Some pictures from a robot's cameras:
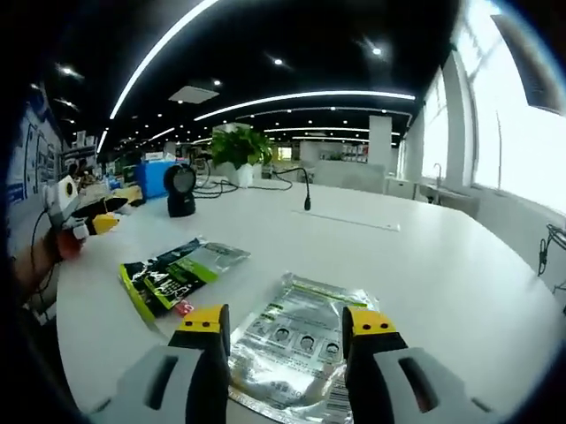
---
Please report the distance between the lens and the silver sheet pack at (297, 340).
0.4 ft.
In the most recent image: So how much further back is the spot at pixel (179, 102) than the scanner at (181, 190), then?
10.1 ft.
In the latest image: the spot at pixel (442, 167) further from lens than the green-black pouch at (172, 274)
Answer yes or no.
Yes.
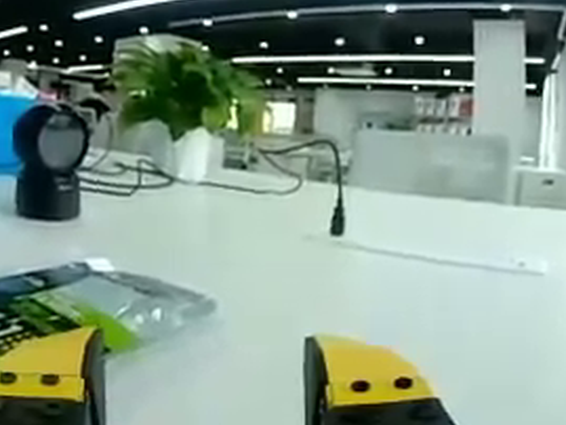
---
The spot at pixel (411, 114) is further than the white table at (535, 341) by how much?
15.6 ft.
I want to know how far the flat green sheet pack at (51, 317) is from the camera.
0.7 ft.
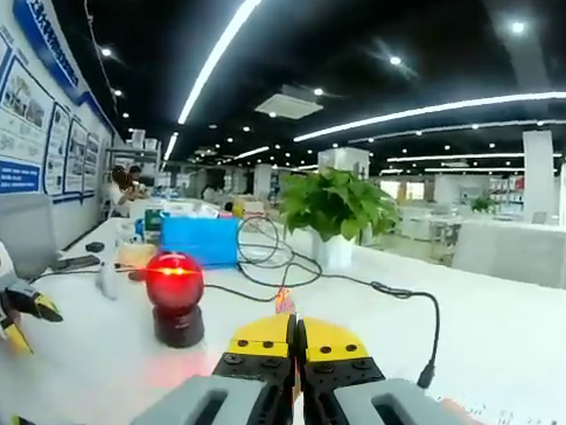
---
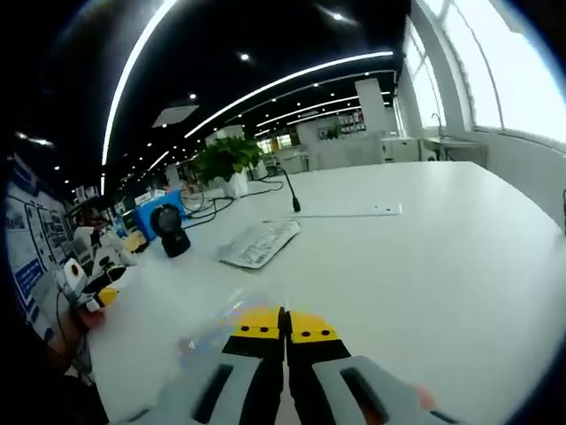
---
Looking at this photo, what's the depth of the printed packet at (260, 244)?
1.2 ft.
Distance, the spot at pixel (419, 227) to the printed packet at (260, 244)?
1.0 ft.
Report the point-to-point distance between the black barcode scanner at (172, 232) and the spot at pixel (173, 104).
13.0 ft.
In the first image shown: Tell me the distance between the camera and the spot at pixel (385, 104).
12.2 ft.
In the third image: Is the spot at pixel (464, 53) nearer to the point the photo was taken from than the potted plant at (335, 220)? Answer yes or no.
No.
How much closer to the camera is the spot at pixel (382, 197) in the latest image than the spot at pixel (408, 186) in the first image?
6.1 ft.
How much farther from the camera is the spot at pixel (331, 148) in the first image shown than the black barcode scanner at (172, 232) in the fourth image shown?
15.8 ft.
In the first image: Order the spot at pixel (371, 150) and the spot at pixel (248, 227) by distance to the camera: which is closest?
The spot at pixel (248, 227).
